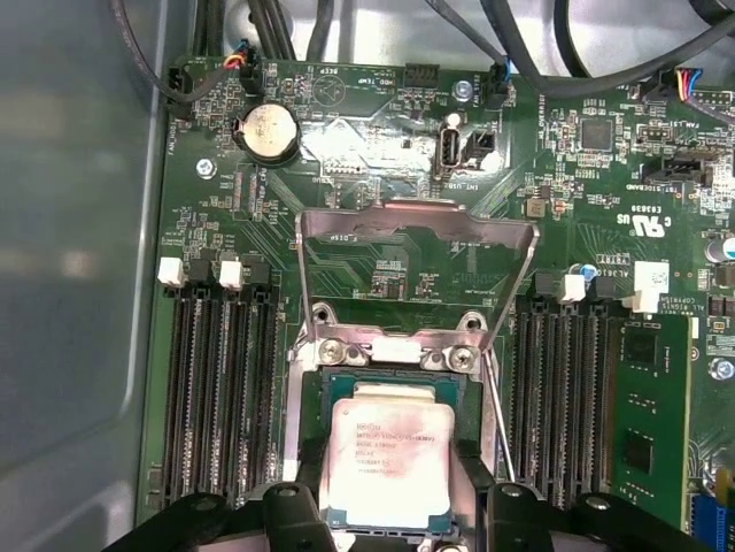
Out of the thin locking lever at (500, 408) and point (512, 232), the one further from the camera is the thin locking lever at (500, 408).
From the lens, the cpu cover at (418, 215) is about 11 centimetres away.
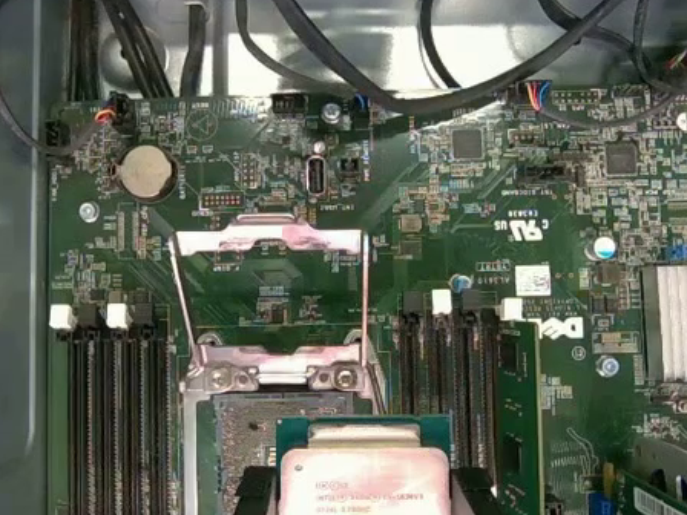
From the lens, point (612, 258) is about 23 centimetres away.
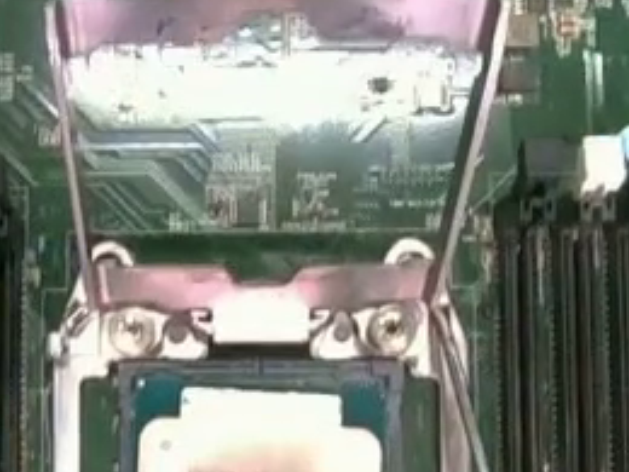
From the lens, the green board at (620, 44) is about 20 centimetres away.
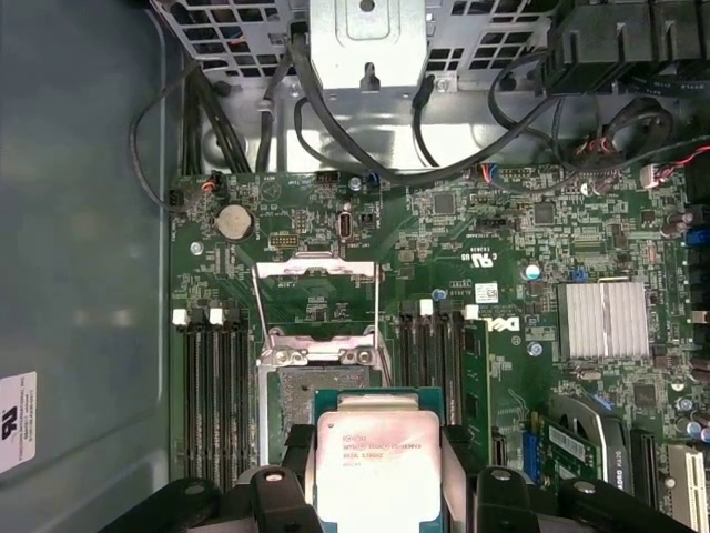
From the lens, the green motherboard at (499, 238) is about 26 centimetres away.
